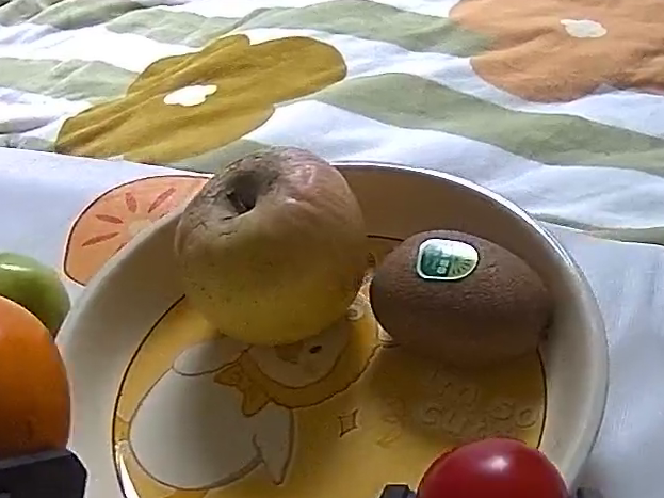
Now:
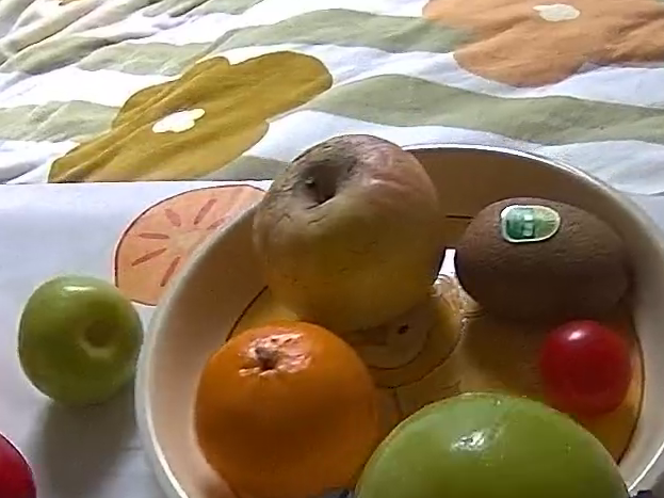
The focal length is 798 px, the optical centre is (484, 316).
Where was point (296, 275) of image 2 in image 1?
[203, 285]
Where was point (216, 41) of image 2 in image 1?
[243, 17]
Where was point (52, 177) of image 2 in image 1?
[61, 135]
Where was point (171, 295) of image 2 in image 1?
[91, 291]
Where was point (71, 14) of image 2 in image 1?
out of view
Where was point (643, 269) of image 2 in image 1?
[561, 320]
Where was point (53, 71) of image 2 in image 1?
[82, 29]
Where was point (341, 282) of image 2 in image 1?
[244, 297]
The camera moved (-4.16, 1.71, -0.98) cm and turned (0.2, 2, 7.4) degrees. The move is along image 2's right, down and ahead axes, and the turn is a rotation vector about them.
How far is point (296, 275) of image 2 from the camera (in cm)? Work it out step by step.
In image 1: (203, 285)
Lens distortion: too large to triangulate
Depth by eye ≈ 27.0 cm
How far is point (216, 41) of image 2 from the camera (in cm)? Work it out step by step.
In image 1: (243, 17)
Lens distortion: too large to triangulate
Depth by eye ≈ 88.5 cm
